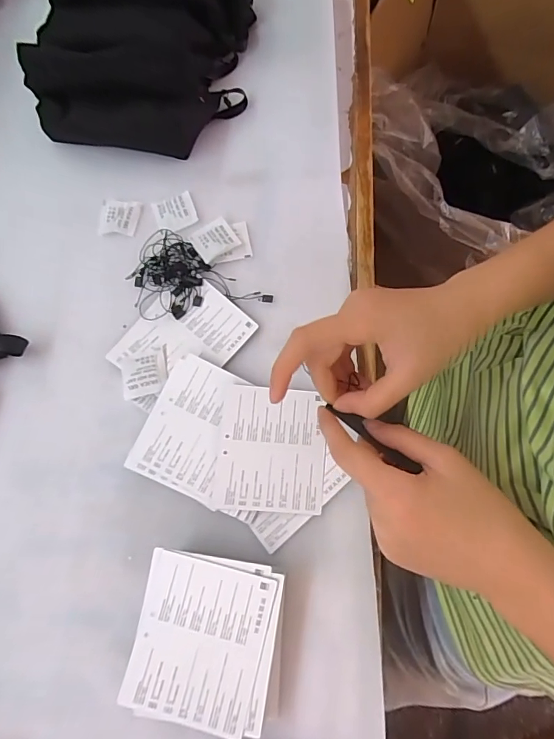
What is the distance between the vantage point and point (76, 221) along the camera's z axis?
46.7 centimetres

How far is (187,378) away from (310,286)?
0.474 ft

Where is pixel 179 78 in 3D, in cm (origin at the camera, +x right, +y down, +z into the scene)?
(-10.2, -30.4, 44.3)

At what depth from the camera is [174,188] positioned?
0.461 metres

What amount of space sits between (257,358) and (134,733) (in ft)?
0.939

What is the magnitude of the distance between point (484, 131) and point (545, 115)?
6.30 inches

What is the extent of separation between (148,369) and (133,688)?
0.762 ft

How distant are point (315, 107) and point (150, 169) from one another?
19.6 centimetres

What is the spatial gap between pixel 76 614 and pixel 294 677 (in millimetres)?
179

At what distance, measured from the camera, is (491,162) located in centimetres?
104.8

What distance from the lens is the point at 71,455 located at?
417 mm

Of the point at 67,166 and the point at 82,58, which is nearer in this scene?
the point at 82,58

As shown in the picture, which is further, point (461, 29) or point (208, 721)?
point (461, 29)

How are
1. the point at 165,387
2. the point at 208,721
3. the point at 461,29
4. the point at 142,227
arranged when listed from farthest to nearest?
the point at 461,29, the point at 142,227, the point at 165,387, the point at 208,721

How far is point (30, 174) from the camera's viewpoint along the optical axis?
484mm

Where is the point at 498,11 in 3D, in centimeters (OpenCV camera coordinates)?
(47.9, -77.5, 85.3)

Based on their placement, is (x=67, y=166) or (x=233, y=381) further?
(x=67, y=166)

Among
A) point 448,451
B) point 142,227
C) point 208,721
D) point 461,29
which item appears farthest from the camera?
point 461,29

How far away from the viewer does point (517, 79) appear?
3.309 feet

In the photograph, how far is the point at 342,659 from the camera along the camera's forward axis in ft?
1.190

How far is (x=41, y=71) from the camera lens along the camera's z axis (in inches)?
17.52

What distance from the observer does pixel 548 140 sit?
975 millimetres

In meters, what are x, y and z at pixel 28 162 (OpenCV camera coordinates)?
(-0.269, -0.228, 0.487)
